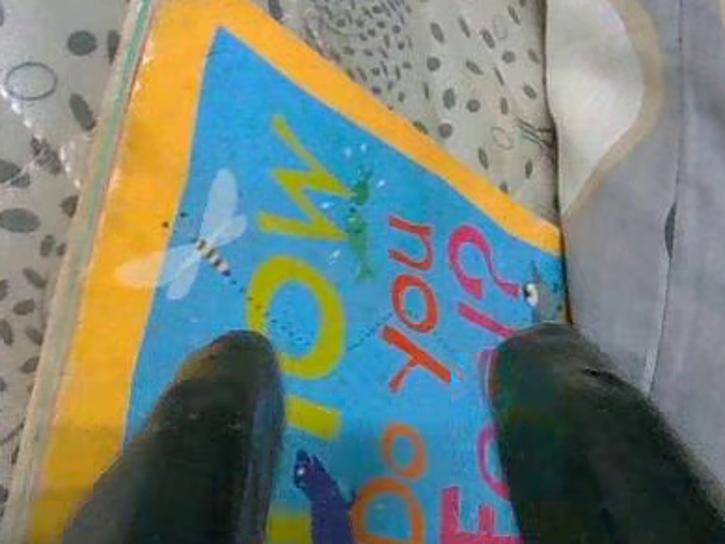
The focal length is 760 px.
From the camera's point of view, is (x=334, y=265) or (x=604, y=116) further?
(x=604, y=116)

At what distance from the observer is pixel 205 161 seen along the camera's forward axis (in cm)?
17.1

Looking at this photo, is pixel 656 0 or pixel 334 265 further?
pixel 656 0

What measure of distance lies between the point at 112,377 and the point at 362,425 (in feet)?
0.21

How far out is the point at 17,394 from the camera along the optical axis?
13.5 centimetres

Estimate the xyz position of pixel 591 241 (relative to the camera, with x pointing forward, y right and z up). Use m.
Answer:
(0.287, 0.085, 0.011)

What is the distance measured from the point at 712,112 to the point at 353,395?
0.17 m

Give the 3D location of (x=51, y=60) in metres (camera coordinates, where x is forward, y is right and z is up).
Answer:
(0.156, -0.064, 0.043)

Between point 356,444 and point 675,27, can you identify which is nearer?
point 356,444

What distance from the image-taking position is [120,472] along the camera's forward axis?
6.8 cm

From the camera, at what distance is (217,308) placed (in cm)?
16.4

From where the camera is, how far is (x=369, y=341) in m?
0.20

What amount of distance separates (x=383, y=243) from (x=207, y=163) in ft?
0.19

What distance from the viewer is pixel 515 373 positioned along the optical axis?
0.09 meters

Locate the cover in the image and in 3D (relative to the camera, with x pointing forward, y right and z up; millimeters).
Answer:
[353, 379], at (187, -2, -27)

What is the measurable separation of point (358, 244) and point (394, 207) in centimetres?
2.1

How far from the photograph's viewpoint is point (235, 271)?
0.557 feet

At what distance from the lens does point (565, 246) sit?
29.3cm
